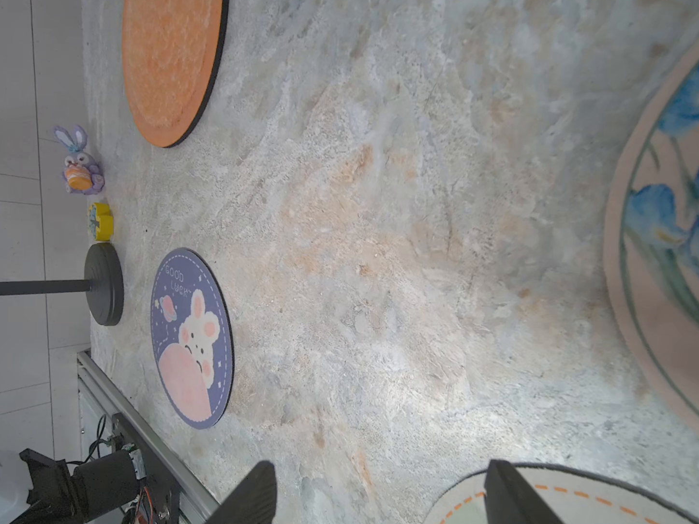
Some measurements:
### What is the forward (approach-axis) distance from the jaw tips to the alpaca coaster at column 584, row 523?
Still 0.021 meters.

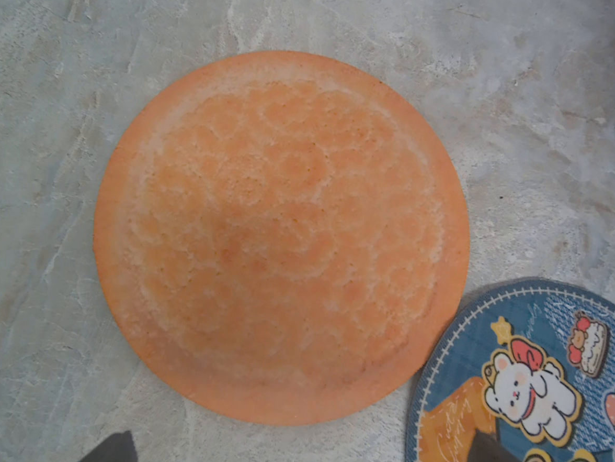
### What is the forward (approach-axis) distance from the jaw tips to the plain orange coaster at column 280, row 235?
Still 0.107 meters.

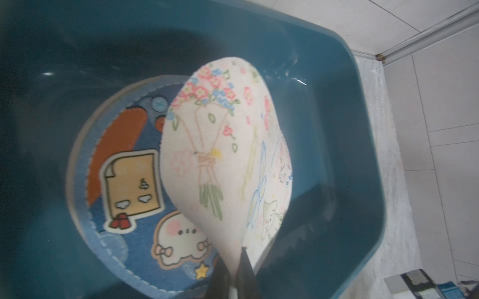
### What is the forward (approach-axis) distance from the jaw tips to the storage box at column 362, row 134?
Still 0.142 meters.

